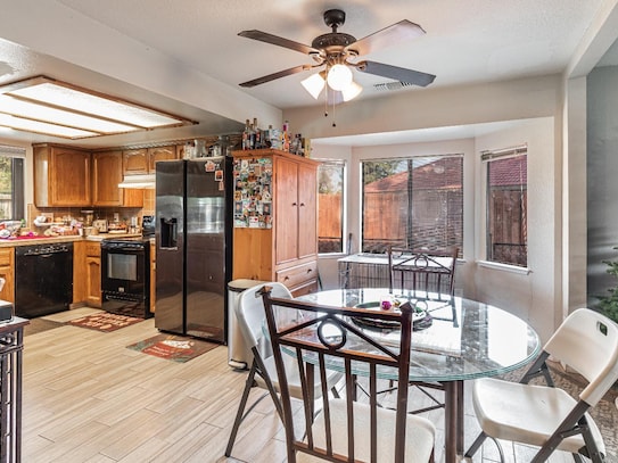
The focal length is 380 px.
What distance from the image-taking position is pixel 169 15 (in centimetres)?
228

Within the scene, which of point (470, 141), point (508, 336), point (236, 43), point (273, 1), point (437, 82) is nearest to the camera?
point (508, 336)

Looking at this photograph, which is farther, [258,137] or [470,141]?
[470,141]

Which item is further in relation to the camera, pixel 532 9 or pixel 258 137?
pixel 258 137

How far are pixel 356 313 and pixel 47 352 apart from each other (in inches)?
139

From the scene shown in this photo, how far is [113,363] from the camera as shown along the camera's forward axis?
3190 millimetres

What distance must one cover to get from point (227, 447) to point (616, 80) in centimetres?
397

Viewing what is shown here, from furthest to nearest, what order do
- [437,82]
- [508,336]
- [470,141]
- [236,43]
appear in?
1. [470,141]
2. [437,82]
3. [236,43]
4. [508,336]

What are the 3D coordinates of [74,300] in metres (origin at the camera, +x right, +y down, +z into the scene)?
(-3.04, 0.90, 4.89)

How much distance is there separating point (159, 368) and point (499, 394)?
2.53m

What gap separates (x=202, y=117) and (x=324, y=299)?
7.06 feet

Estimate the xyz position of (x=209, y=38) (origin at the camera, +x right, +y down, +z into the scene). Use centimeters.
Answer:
(-68, -132, 258)

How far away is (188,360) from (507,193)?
3519mm

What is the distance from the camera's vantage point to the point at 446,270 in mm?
2957

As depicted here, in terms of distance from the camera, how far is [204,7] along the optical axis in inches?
86.1

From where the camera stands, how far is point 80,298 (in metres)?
4.96

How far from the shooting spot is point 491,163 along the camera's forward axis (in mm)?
4079

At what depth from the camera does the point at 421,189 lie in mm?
4526

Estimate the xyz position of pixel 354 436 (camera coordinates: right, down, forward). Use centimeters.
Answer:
(16, 74, 136)

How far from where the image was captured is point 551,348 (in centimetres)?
185

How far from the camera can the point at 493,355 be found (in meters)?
1.53

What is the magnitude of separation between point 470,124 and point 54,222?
17.5 feet

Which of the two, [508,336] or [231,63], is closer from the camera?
[508,336]
